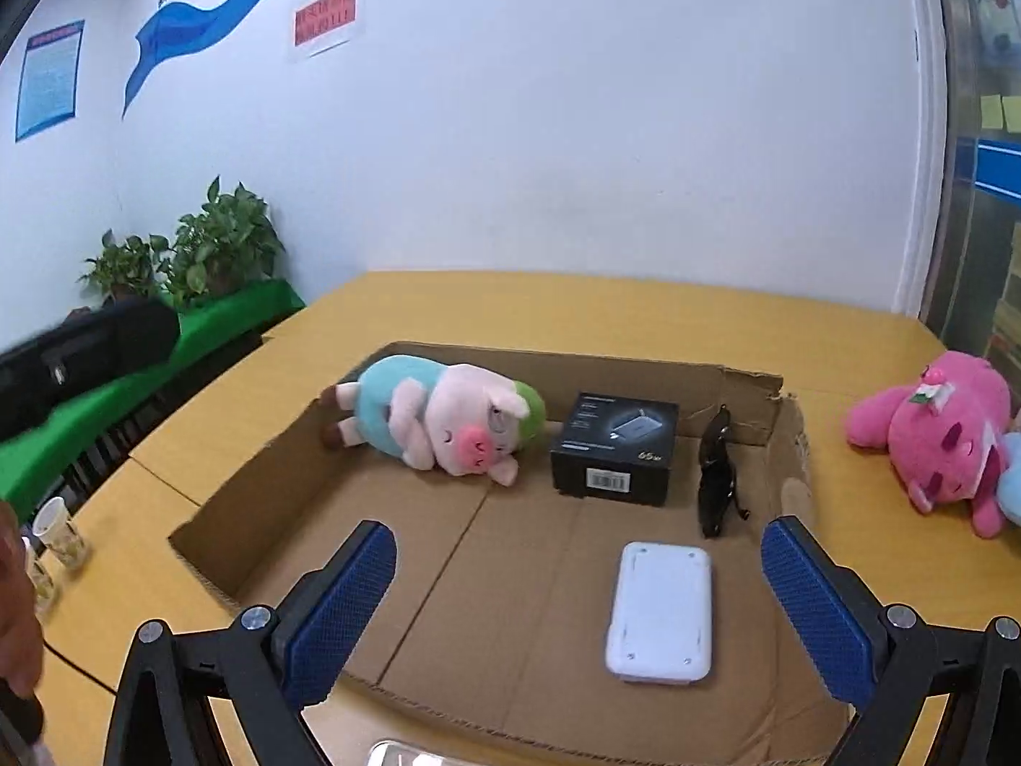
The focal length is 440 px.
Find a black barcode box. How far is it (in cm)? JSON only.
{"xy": [613, 445], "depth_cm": 36.6}
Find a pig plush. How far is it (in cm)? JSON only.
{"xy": [424, 413], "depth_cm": 37.1}
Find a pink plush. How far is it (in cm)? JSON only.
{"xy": [942, 426], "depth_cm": 30.5}
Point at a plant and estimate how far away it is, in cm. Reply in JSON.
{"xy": [228, 243], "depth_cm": 86.5}
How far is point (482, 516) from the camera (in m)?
0.36
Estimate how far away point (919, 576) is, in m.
0.27
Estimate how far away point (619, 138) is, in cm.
75.4
